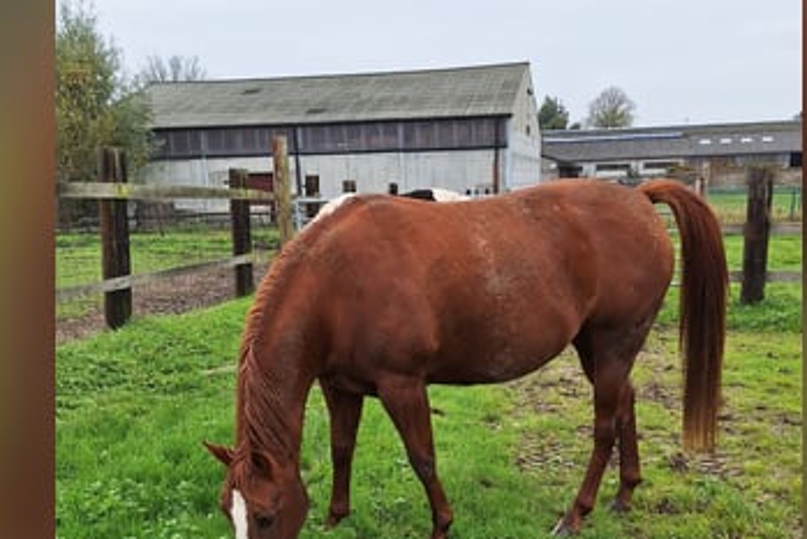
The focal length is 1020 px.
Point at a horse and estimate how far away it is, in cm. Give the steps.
Position in the image: (463, 331)
Edges: (204, 442), (722, 239)
Size in the image = sqrt((722 - 204)^2 + (442 - 239)^2) = 556 px
True size ≈ 235.0 cm
Distance = focal length * true size / size in the image = 1020 * 235.0 / 556 = 431.1 cm
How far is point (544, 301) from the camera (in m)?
4.454
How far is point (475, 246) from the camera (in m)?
4.375
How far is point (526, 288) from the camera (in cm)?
441.3
